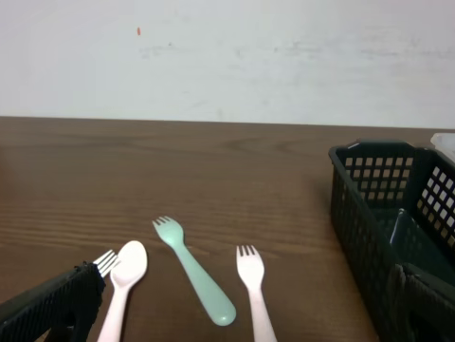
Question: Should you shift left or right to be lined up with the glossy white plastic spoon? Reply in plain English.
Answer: Compared with the jaws, the glossy white plastic spoon is off to the left.

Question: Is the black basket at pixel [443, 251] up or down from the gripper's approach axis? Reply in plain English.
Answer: To aim directly at the black basket at pixel [443, 251], the end effector must shift, in its own frame, down.

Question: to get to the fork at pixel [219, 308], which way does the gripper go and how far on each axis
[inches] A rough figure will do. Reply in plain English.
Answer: The gripper-frame move from the fingertips to the fork at pixel [219, 308] is 1in left, 6in down and 5in forward.

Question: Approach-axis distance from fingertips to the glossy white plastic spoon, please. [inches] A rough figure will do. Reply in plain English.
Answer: In the pointing direction, the distance still to close between the jaws and the glossy white plastic spoon is 6in.

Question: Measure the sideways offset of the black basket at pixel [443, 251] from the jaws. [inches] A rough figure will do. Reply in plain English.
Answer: I need to move sideways to line up with the black basket, and the move is 8in right.

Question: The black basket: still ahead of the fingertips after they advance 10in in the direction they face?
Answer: No.

